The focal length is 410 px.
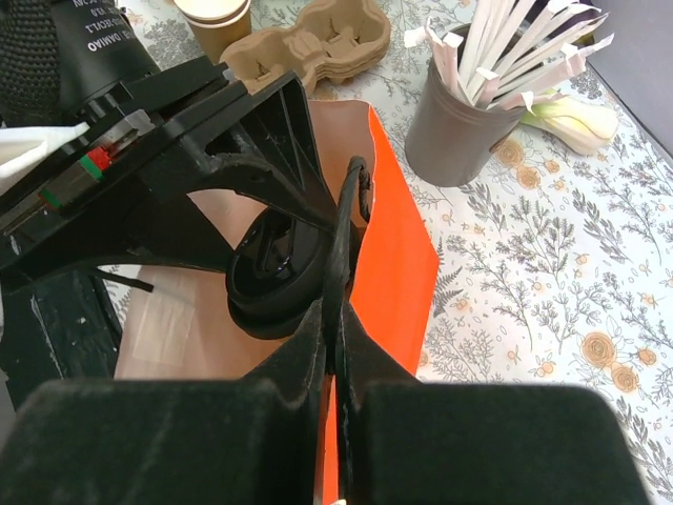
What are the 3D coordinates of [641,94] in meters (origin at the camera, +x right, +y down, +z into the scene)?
(0.418, -0.223, 0.559)

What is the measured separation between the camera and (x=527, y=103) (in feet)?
1.055

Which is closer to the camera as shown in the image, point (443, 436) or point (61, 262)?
point (443, 436)

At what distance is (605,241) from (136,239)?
52.8 centimetres

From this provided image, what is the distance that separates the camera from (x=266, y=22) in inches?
23.03

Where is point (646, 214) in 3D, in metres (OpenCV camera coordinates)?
(0.392, -0.055, 0.518)

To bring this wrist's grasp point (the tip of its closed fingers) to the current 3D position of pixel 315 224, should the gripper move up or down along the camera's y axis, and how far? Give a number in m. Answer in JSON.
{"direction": "up", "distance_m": 0.035}

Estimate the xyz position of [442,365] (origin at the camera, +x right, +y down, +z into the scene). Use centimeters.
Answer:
(11.8, 12.1, 46.2)

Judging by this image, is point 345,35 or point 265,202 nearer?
point 265,202

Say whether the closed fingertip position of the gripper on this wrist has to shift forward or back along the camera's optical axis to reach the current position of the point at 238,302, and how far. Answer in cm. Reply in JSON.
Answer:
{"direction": "forward", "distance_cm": 7.4}

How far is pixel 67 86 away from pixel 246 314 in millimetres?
131

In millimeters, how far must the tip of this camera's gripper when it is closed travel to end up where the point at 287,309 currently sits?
68

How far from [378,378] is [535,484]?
5.3 cm

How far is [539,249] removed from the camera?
0.501 m

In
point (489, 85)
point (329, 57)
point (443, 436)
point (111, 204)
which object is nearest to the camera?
point (443, 436)

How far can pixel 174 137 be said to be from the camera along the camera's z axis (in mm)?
112

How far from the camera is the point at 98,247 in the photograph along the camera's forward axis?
7.19 inches

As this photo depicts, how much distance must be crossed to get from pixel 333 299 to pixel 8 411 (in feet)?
1.601

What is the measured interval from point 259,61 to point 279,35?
0.040 m

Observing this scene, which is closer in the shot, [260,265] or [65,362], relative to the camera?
[260,265]

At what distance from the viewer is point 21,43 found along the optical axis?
0.425 feet

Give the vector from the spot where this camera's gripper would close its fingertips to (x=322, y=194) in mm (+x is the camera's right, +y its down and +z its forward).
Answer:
(-6, -51, 62)

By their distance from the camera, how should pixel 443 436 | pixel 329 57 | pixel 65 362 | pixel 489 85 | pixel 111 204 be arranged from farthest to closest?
pixel 329 57, pixel 65 362, pixel 489 85, pixel 111 204, pixel 443 436

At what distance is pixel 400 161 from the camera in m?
0.530

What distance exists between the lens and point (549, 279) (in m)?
0.492

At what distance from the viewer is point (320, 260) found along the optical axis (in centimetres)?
21.1

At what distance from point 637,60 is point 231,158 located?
0.643 meters
